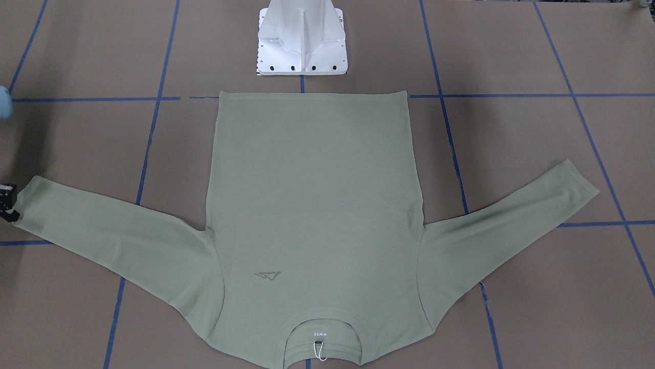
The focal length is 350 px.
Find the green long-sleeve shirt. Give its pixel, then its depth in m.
(313, 252), 0.814 m
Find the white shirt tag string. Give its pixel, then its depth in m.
(321, 345), 0.726 m
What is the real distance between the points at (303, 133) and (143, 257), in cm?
48.4
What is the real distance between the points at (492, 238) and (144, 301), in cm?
79.8
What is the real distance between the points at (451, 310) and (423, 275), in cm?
9.2
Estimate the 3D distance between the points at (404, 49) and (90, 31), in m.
0.953
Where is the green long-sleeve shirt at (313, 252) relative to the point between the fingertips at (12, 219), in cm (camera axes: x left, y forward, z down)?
-68.6, 1.1, 7.6
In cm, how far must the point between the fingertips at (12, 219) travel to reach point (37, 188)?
8.4
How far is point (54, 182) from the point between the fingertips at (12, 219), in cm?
11.4
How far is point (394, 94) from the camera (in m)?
1.005
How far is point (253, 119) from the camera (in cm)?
96.0
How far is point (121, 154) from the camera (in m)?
0.899
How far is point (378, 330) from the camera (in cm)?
74.6
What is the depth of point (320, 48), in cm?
104.7
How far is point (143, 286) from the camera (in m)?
0.761
